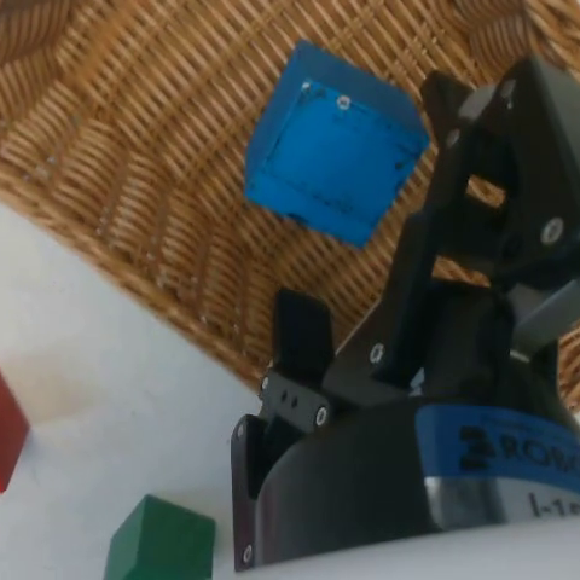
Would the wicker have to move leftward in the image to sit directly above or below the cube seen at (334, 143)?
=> No
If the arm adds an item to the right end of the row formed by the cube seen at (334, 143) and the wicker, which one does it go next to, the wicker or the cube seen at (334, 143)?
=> The cube
